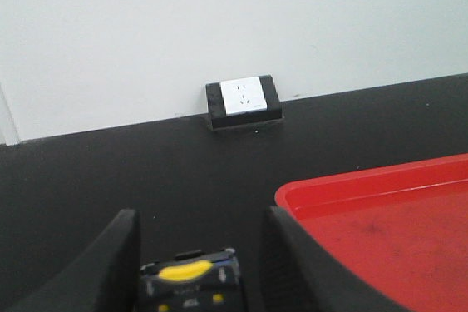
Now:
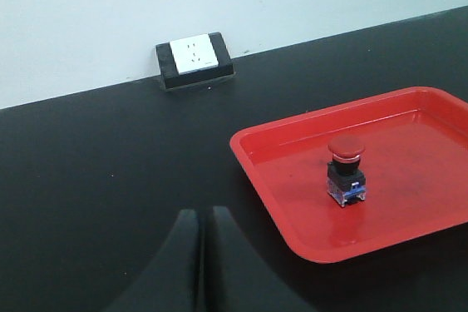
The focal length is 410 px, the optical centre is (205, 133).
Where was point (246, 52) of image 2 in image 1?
[296, 95]
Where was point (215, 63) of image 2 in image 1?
[264, 106]
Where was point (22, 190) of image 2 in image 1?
[66, 224]
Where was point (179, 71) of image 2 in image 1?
[227, 112]
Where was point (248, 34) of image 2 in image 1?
[299, 78]
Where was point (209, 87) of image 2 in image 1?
[256, 131]
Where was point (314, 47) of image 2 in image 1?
[368, 95]
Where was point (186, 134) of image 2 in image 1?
[230, 180]
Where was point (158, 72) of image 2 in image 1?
[206, 111]
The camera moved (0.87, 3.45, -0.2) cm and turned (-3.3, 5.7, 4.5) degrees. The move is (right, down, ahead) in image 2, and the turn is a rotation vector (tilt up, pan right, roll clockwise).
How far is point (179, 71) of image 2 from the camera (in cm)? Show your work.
Match in image 1: (227, 112)
Lens distortion: small
Without the rotation = (227, 112) rotated by (3.3, -5.7, -4.5) degrees = (184, 88)
Disparity in y = 88 - 71 = 17 px
Pixels from centre = 88 - 133 = -45 px
Depth = (focal length * move down - pixels from centre * move ahead) / disparity = (410 * 3.45 - (-45) * (-0.2)) / 17 = (1414.5 - 9) / 17 = 1405.5 / 17 = 82.7 cm
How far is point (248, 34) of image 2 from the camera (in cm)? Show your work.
Match in image 1: (299, 78)
Lens distortion: small
Without the rotation = (299, 78) rotated by (3.3, -5.7, -4.5) degrees = (252, 49)
Disparity in y = 49 - 34 = 15 px
Pixels from centre = 49 - 133 = -84 px
Depth = (focal length * move down - pixels from centre * move ahead) / disparity = (410 * 3.45 - (-84) * (-0.2)) / 15 = (1414.5 - 16.8) / 15 = 1397.7 / 15 = 93.2 cm
